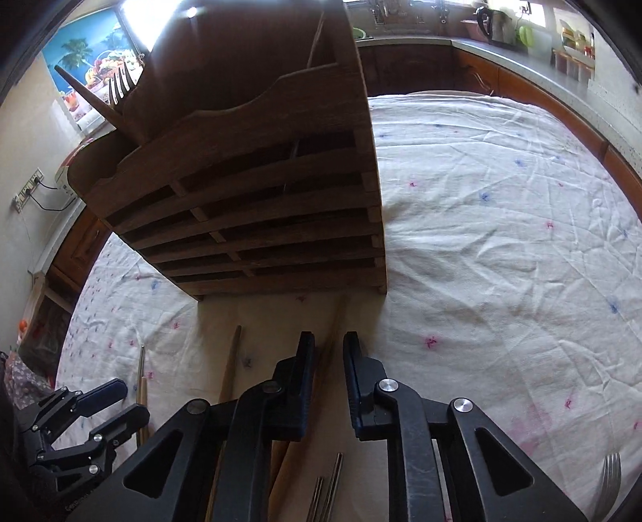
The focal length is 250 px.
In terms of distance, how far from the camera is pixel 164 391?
0.439 feet

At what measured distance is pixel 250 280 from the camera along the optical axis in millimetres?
138

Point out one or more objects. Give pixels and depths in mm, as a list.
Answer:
- white flower-printed tablecloth (502,241): 132 mm
- slatted wooden utensil holder (257,209): 90 mm

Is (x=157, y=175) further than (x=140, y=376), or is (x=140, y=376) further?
(x=140, y=376)

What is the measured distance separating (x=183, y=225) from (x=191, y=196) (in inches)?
0.86

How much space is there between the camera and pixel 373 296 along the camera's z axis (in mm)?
138

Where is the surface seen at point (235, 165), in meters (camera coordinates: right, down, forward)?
(-0.030, -0.037, 0.073)

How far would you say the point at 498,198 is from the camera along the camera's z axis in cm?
15.1

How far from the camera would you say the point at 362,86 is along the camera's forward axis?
4.9 centimetres

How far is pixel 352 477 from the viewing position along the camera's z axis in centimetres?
8.8

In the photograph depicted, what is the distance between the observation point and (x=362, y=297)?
0.139 metres

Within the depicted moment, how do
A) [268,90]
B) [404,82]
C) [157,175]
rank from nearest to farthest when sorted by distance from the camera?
[268,90]
[157,175]
[404,82]

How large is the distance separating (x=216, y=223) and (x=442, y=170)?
0.591ft

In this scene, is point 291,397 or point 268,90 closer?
point 268,90

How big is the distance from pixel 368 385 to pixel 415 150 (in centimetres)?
21.2

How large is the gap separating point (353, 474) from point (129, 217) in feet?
0.552

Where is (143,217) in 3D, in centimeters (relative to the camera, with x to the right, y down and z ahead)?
(-8.9, -2.9, 9.4)

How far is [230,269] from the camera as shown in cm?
12.9
